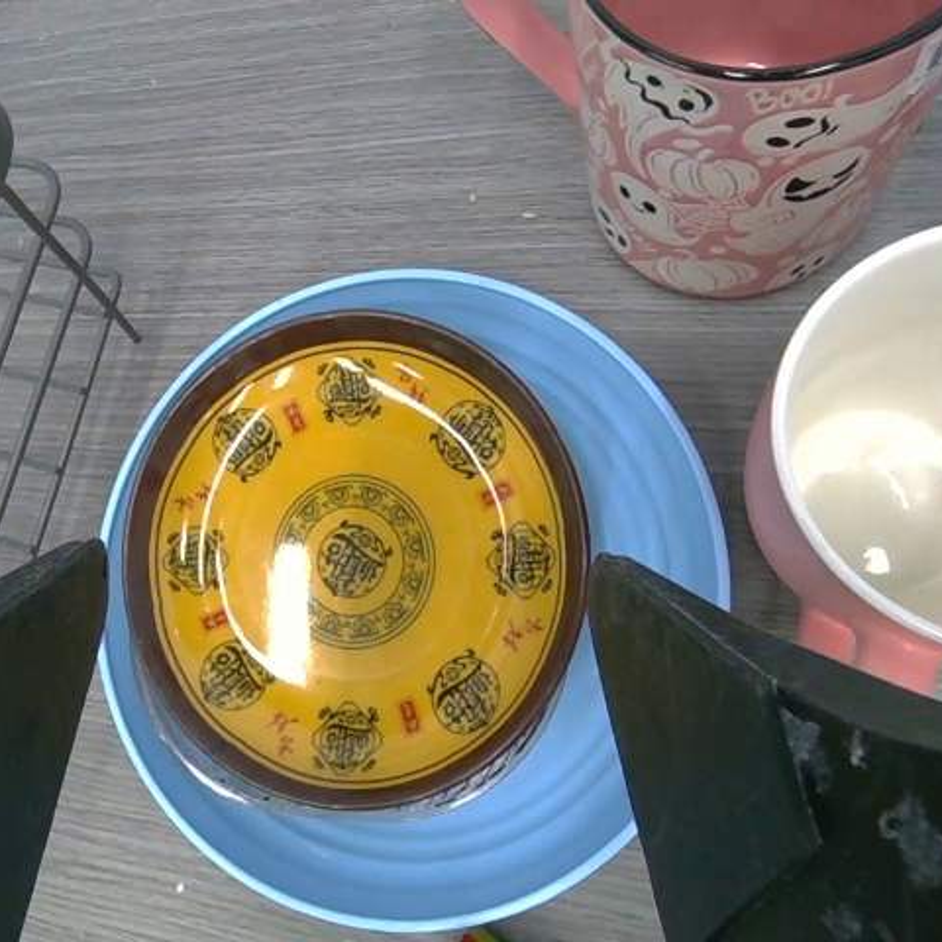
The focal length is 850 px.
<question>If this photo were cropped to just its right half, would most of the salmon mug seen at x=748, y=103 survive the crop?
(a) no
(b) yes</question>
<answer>(b) yes</answer>
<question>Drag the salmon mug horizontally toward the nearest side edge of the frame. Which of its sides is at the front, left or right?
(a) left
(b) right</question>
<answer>(b) right</answer>
